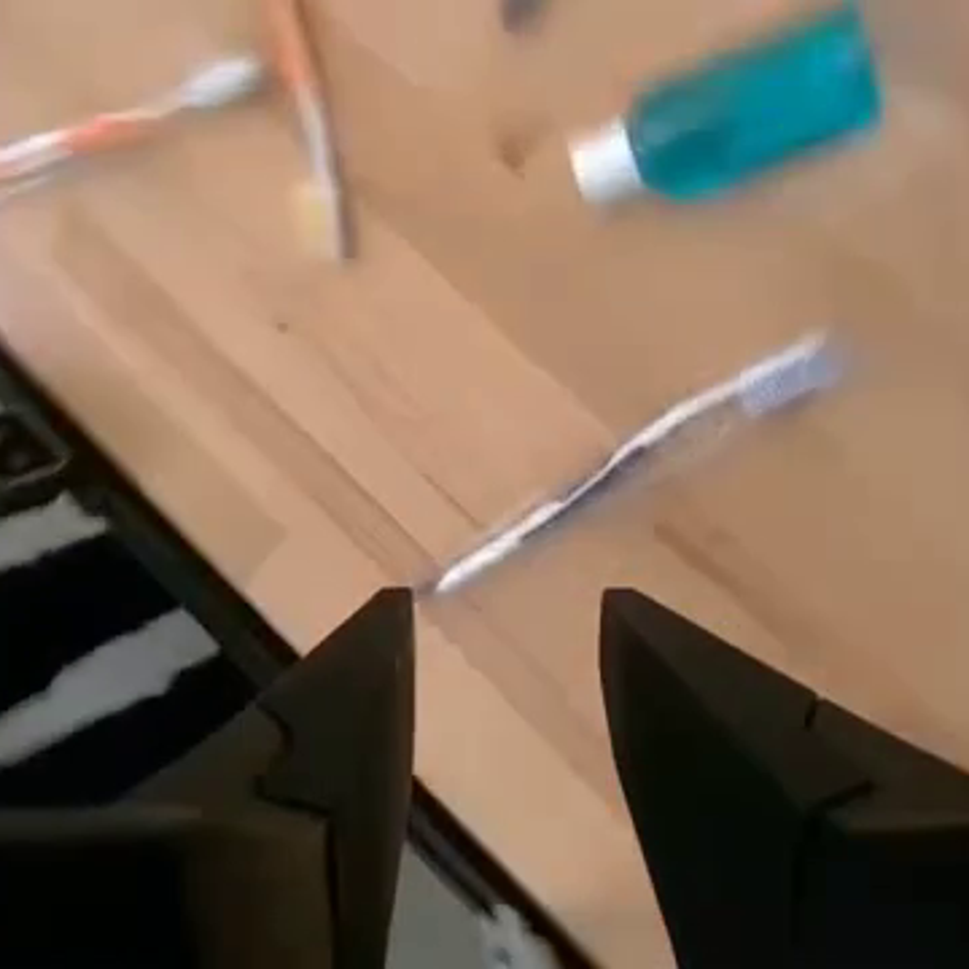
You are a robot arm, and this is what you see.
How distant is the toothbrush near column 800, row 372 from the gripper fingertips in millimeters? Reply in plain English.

The gap from the gripper tips to the toothbrush near column 800, row 372 is around 205 mm.

